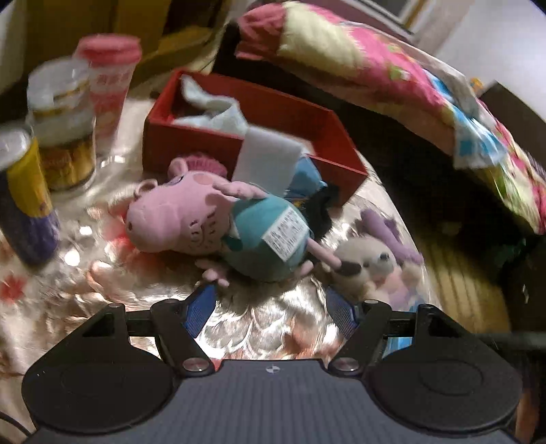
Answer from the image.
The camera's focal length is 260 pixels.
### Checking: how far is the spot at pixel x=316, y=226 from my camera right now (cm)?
22.5 cm

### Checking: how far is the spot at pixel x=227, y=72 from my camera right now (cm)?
50.0 cm

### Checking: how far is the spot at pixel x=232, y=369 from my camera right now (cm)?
5.9 cm

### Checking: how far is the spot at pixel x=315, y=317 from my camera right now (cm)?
24.3 cm

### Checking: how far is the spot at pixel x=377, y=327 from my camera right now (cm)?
7.7 cm

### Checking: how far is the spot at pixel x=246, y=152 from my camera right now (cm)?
24.0 cm

